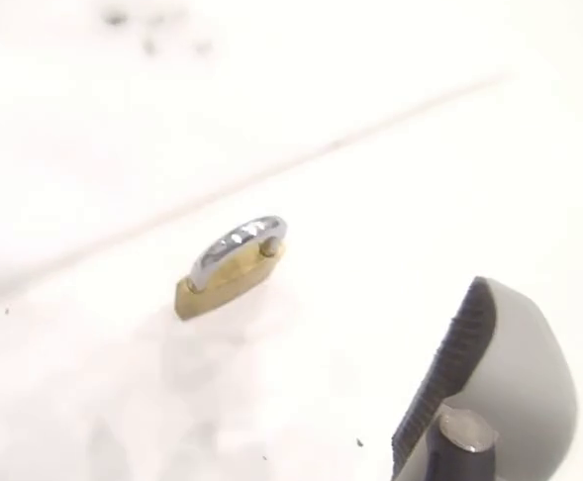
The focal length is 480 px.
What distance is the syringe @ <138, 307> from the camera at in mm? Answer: not found
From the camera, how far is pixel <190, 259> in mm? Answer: 209
